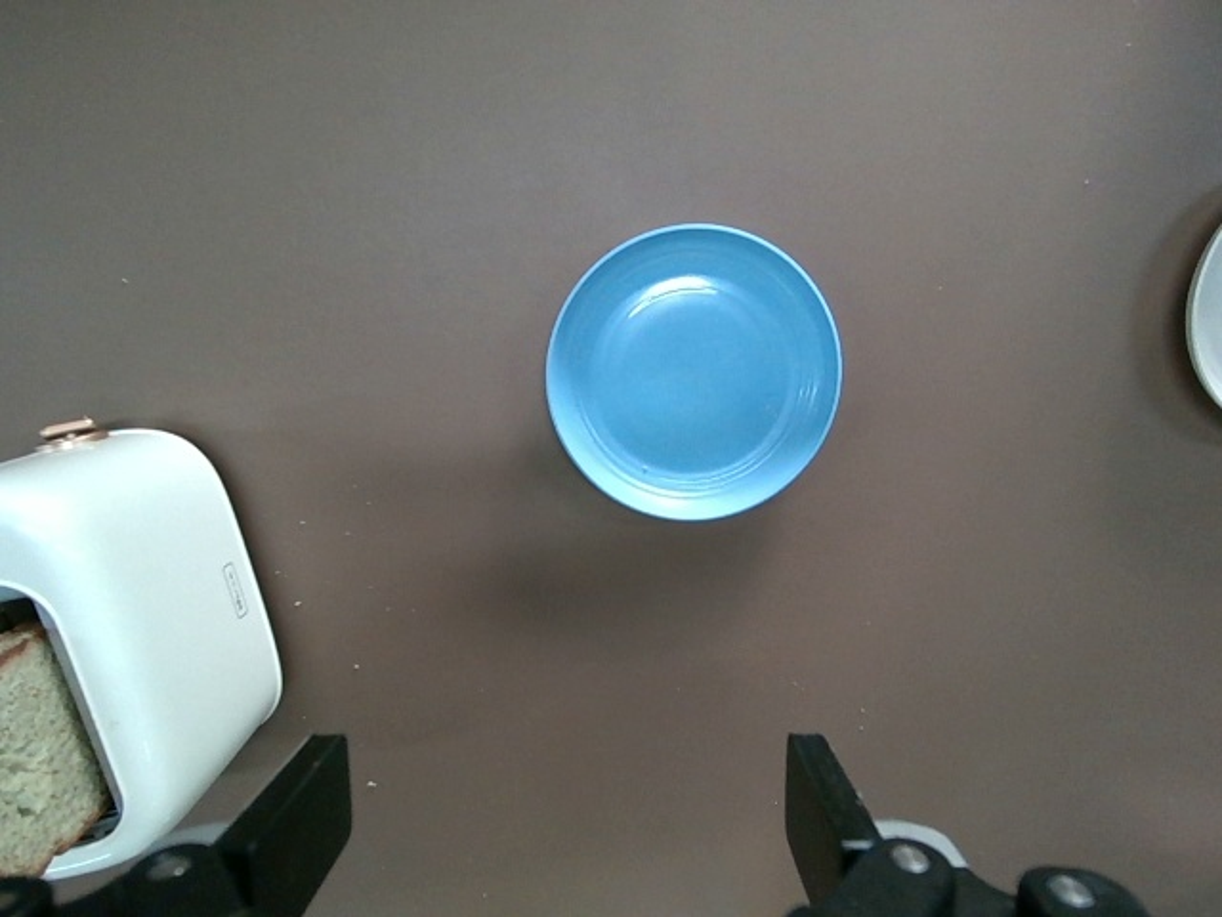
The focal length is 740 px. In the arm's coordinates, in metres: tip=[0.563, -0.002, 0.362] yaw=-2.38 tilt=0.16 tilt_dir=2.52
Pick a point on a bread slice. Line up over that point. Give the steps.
Bread slice: at (44, 749)
Spot straight below the gripper: (585, 429)
Error right in the image ≈ -0.273 m
Error up in the image ≈ -0.124 m
Image right, in the arm's axes = (cos(yaw), sin(yaw)) = (cos(-2.38), sin(-2.38)) = (-0.724, -0.690)
Image up, in the arm's axes = (-sin(yaw), cos(yaw)) = (0.690, -0.724)
Move = error right × image right + error up × image up = -0.273 × (-0.724, -0.690) + (-0.124) × (0.690, -0.724) = (0.112, 0.278) m
New position = tip + move = (0.563, -0.002) + (0.112, 0.278) = (0.675, 0.276) m
Distance to move = √(0.112² + 0.278²) = 0.300 m
Lined up already (within 0.02 m)? 0.300 ≥ 0.02, so no
